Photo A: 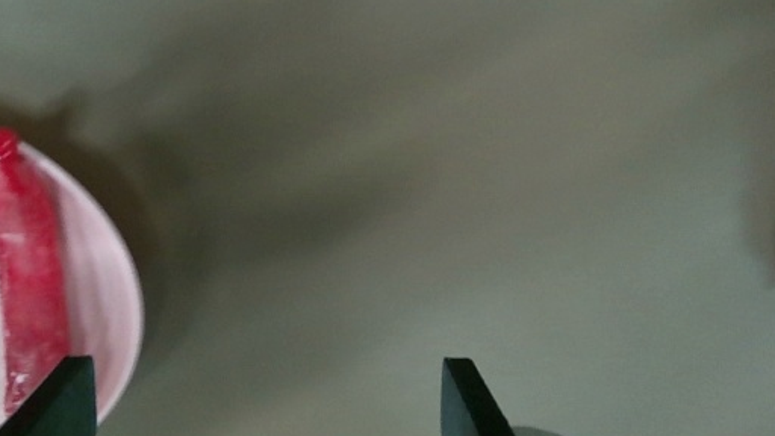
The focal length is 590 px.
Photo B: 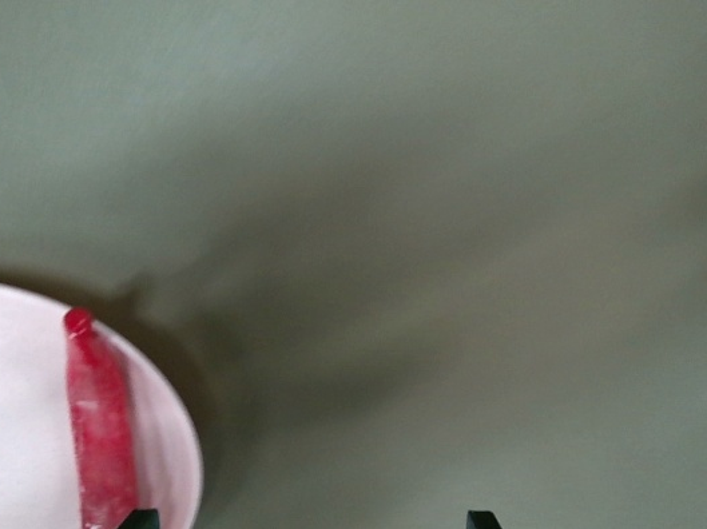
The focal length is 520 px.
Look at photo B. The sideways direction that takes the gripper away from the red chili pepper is right.
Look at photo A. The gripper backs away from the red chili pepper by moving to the right.
